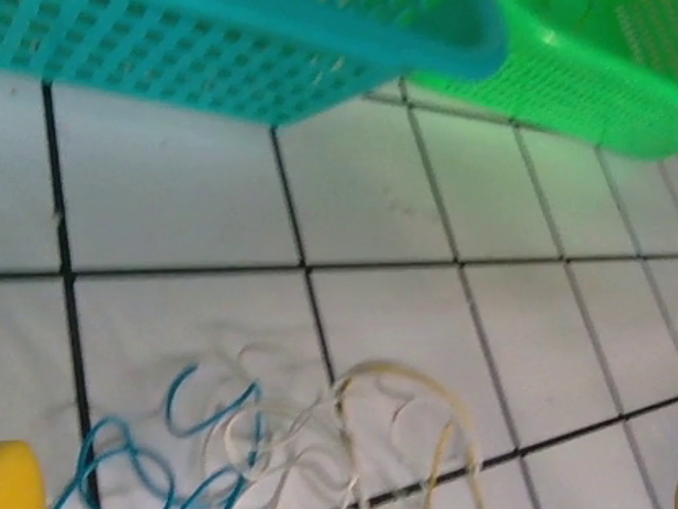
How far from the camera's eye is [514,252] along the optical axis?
37.7cm

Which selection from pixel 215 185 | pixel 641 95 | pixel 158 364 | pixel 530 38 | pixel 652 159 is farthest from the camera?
pixel 652 159

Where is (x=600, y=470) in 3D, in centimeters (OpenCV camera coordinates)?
(14.1, 11.6, 34.5)

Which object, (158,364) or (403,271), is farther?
(403,271)

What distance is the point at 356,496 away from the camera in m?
0.25

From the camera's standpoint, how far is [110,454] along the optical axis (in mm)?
206

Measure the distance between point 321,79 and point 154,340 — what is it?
11.4 cm

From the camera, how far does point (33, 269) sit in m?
0.22

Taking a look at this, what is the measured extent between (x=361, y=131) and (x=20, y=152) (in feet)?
0.56

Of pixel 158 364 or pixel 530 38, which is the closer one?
pixel 158 364

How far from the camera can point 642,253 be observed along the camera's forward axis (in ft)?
1.54

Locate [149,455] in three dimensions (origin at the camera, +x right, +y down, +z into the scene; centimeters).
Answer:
(-6.3, 6.6, 21.5)

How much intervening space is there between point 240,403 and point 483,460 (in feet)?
0.42

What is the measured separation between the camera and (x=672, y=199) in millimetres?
537

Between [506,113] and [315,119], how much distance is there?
15.2cm

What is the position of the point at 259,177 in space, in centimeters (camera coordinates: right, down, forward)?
(-3.5, -3.5, 28.8)

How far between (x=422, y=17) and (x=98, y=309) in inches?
6.71

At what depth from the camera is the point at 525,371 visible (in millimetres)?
342

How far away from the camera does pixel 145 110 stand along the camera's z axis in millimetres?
267

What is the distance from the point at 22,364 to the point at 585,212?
368 millimetres

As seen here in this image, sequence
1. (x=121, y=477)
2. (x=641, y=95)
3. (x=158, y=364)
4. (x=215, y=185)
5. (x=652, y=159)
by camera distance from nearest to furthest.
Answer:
(x=121, y=477) < (x=158, y=364) < (x=215, y=185) < (x=641, y=95) < (x=652, y=159)

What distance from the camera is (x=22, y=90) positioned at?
23.8cm

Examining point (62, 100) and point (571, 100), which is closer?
point (62, 100)
